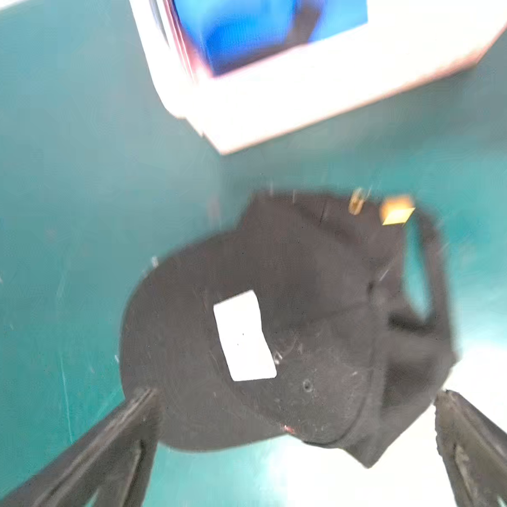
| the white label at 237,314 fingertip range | 10.5 cm |
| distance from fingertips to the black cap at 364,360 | 8.6 cm |
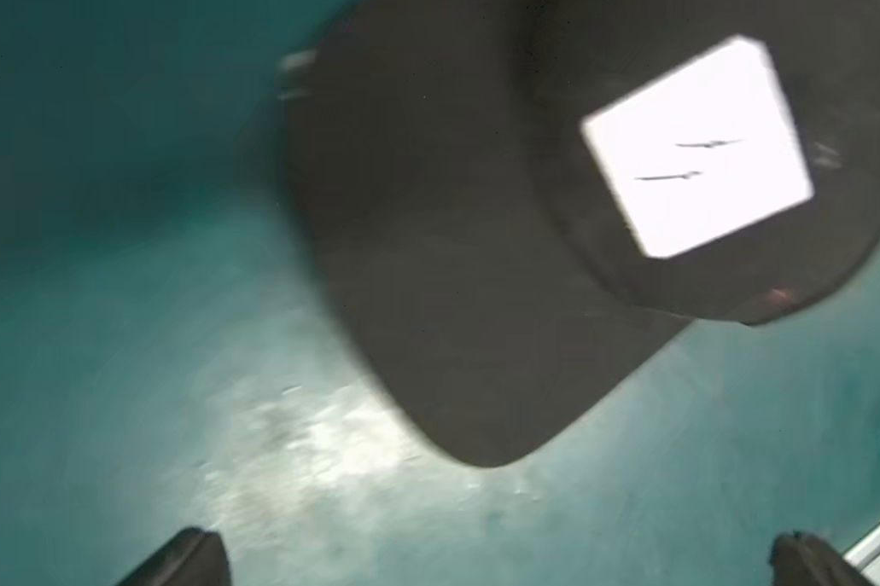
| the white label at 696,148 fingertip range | 11.9 cm |
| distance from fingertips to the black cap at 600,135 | 11.4 cm |
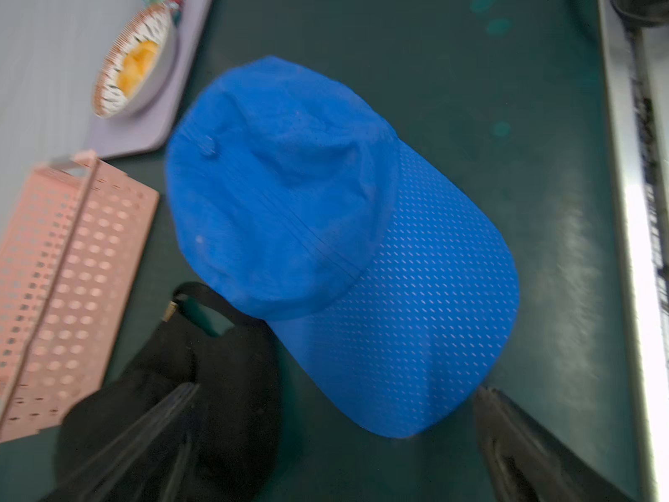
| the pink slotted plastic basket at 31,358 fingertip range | 35.5 cm |
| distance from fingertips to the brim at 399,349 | 8.5 cm |
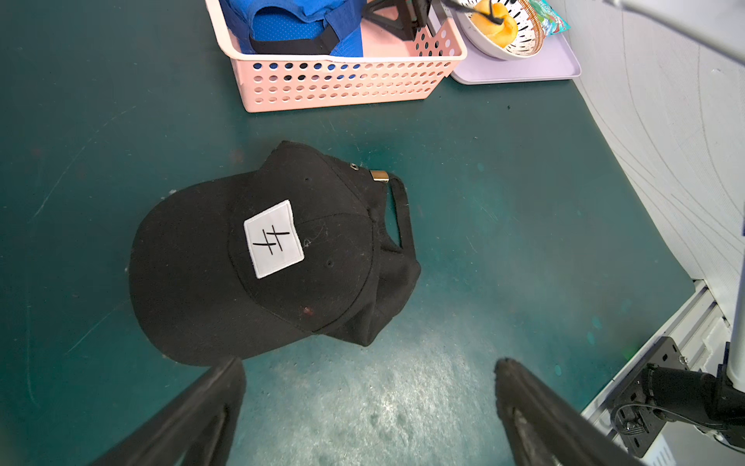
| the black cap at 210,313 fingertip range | 18.4 cm |
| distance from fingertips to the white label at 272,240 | 14.5 cm |
